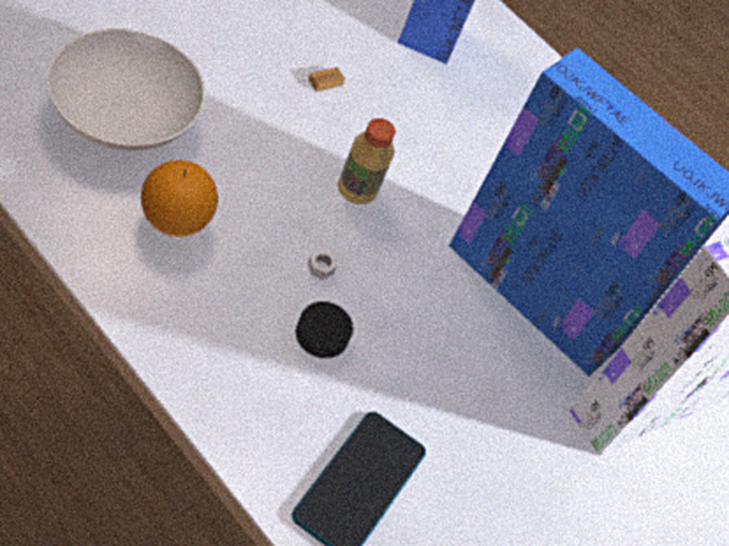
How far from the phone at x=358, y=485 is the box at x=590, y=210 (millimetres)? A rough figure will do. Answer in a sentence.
The straight-line distance between the box at x=590, y=210 and the phone at x=358, y=485 is 332 millimeters.

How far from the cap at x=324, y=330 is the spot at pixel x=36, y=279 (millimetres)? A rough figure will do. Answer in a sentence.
The straight-line distance between the spot at pixel x=36, y=279 and the cap at x=324, y=330 is 1159 millimeters.

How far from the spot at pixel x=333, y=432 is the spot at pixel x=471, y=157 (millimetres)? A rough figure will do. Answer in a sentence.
The straight-line distance between the spot at pixel x=471, y=157 and the spot at pixel x=333, y=432 is 402 millimeters.

